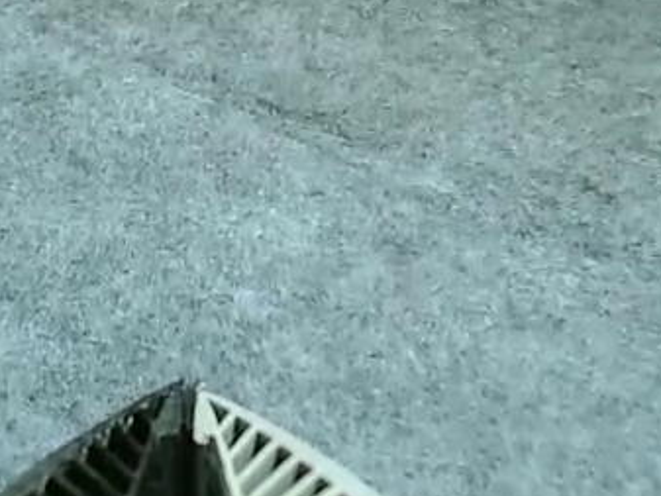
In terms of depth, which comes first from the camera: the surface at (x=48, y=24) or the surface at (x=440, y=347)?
the surface at (x=440, y=347)
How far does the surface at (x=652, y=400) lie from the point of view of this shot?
19.1 cm
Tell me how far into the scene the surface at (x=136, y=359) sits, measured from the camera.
19.2 cm
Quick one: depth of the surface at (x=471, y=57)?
24.1 cm
